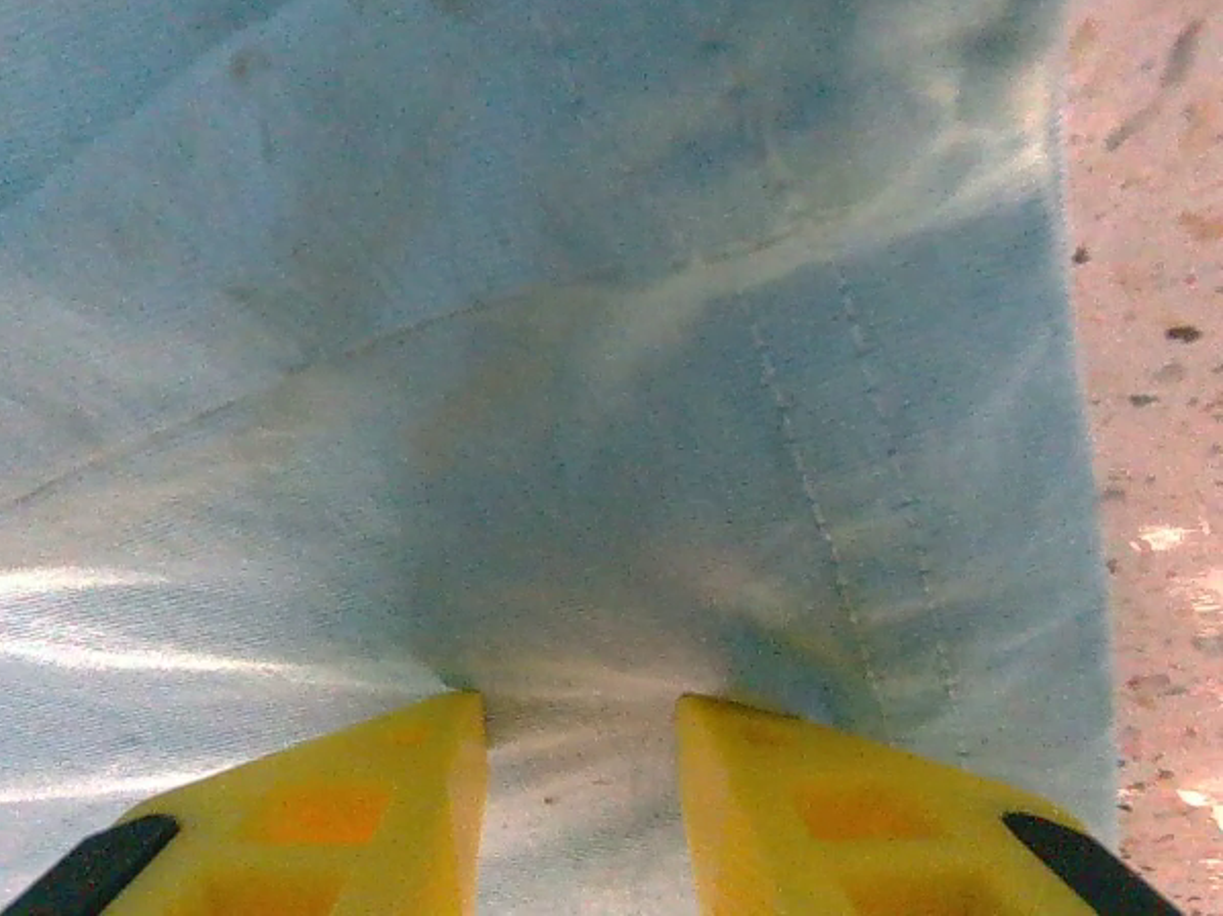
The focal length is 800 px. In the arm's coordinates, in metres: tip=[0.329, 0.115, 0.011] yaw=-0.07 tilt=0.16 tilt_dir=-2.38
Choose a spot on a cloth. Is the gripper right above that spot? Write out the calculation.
Cloth: pixel (553, 324)
Spot straight below the gripper: (584, 718)
Offset right in the picture ≈ -0.003 m
Offset up in the picture ≈ 0.052 m
Picture right, in the arm's axes = (cos(yaw), sin(yaw)) = (cos(-0.07), sin(-0.07)) = (0.998, -0.070)
Picture up, in the arm's axes = (-sin(yaw), cos(yaw)) = (0.070, 0.998)
Move = offset right × picture right + offset up × picture up = -0.003 × (0.998, -0.070) + 0.052 × (0.070, 0.998) = (0.001, 0.052) m
New position = tip + move = (0.329, 0.115) + (0.001, 0.052) = (0.330, 0.167) m
Length of the move = √(0.001² + 0.052²) = 0.052 m
Lined up (within 0.02 m)? 0.052 ≥ 0.02, so no
